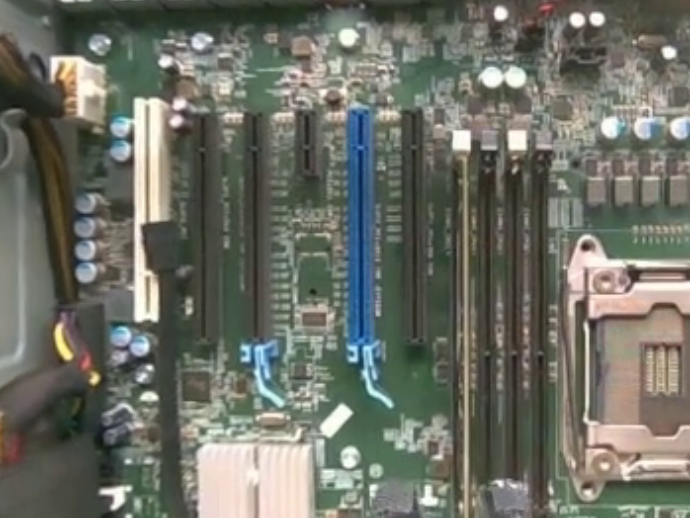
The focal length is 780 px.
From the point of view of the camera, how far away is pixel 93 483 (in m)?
0.29

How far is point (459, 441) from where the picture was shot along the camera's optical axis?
30.1 centimetres

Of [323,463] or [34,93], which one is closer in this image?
[34,93]

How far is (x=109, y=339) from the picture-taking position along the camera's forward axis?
316 mm

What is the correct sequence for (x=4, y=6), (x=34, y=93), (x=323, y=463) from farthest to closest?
(x=323, y=463) > (x=4, y=6) > (x=34, y=93)

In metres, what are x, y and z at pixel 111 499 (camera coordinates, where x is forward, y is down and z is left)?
(0.313, 0.094, 0.091)

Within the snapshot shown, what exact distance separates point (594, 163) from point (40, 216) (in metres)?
0.21

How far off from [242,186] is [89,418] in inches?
4.15

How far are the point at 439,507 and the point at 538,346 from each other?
7.4 centimetres

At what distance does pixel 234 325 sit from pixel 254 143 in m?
0.07

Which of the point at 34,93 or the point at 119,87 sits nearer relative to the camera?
the point at 34,93

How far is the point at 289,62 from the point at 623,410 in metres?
0.19

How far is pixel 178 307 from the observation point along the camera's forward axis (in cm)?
31.6

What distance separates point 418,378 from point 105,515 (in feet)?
0.44

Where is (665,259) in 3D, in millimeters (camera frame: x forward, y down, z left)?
(292, 0, -124)

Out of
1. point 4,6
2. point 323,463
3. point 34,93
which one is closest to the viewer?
point 34,93

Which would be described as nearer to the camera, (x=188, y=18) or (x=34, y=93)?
(x=34, y=93)

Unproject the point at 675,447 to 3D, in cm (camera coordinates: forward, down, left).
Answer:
(28.9, 7.2, -12.6)

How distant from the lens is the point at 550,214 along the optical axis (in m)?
0.30

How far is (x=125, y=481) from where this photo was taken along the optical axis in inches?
12.61

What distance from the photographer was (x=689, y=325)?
0.29 metres

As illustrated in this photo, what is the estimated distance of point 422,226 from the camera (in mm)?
300

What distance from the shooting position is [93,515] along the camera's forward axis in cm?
29.2
